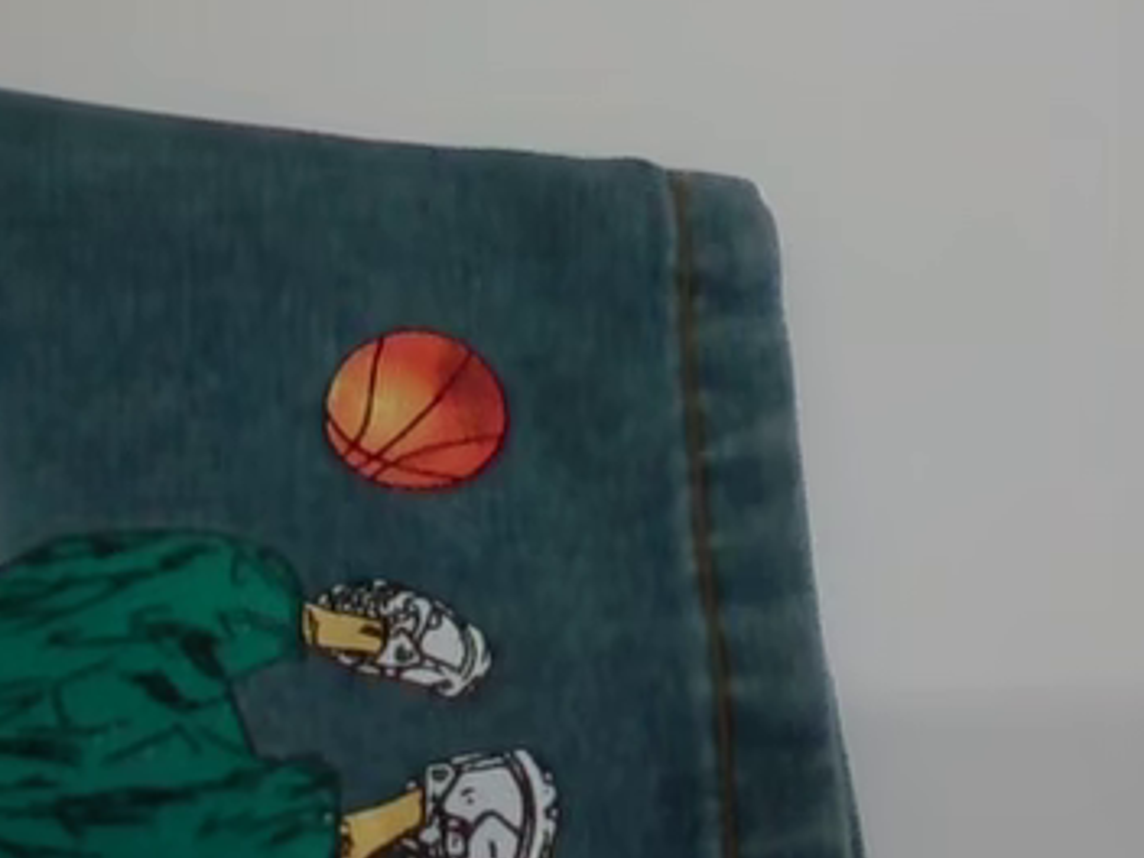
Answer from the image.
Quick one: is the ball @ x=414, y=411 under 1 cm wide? No
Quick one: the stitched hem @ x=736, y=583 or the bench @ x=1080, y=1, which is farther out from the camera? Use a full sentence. Ranking the bench @ x=1080, y=1 and the stitched hem @ x=736, y=583 by depth, the farther comes out as the bench.
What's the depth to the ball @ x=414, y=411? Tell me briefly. Measured from the camera, the ball @ x=414, y=411 is 29.1 cm away.
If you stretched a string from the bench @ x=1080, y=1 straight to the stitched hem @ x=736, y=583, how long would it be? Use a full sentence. The estimated distance from the stitched hem @ x=736, y=583 to the bench @ x=1080, y=1 is 14.3 cm.
